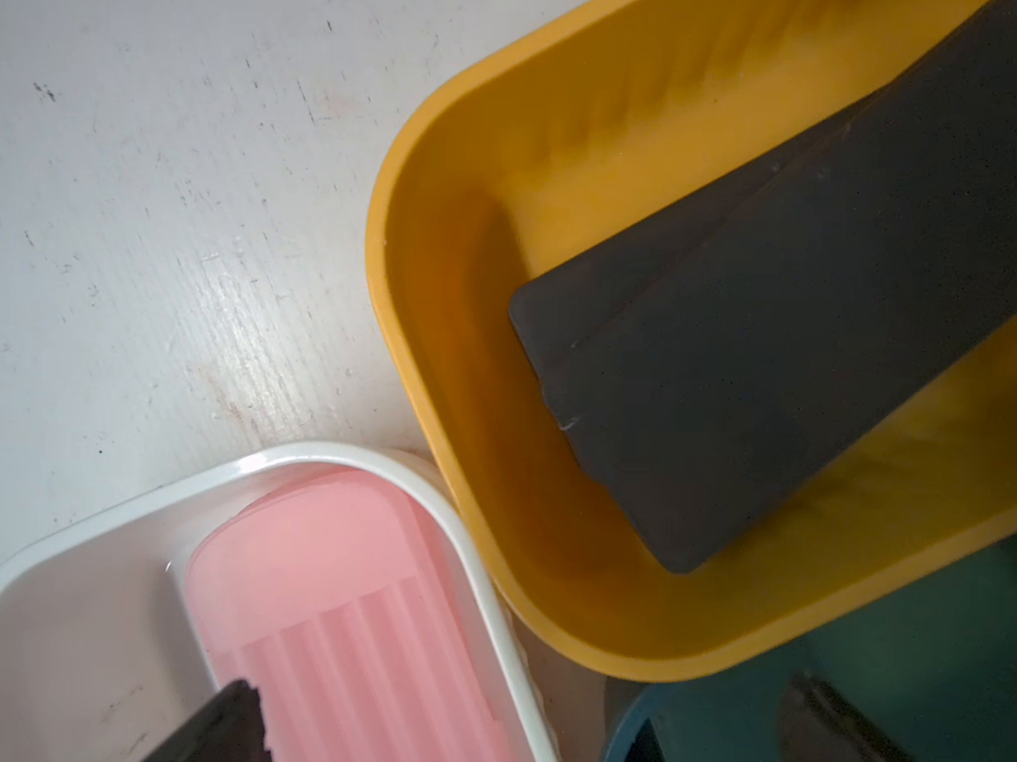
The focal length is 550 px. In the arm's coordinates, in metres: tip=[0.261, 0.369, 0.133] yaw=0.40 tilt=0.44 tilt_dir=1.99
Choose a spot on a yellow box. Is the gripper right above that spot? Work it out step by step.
Yellow box: pixel (412, 315)
Going straight down, the gripper lands at: (523, 591)
Gap right in the image ≈ -0.033 m
Gap up in the image ≈ 0.070 m
Image right, in the arm's axes = (cos(yaw), sin(yaw)) = (cos(0.40), sin(0.40)) = (0.921, 0.389)
Image up, in the arm's axes = (-sin(yaw), cos(yaw)) = (-0.389, 0.921)
Move = gap right × image right + gap up × image up = -0.033 × (0.921, 0.389) + 0.070 × (-0.389, 0.921) = (-0.058, 0.052) m
Target = tip + move = (0.261, 0.369) + (-0.058, 0.052) = (0.203, 0.421) m
Distance to move = √((-0.058)² + 0.052²) = 0.078 m
Lined up (within 0.02 m)? 0.078 ≥ 0.02, so no
